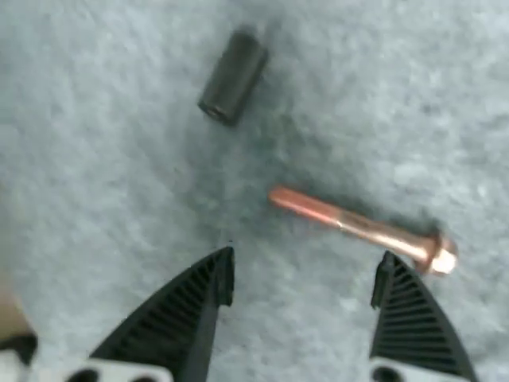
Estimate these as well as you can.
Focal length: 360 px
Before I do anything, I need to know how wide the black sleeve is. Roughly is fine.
About 18 millimeters.
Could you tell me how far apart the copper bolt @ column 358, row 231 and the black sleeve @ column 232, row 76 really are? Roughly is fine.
Roughly 81 millimeters.
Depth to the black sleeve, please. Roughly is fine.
Depth: 146 millimeters.
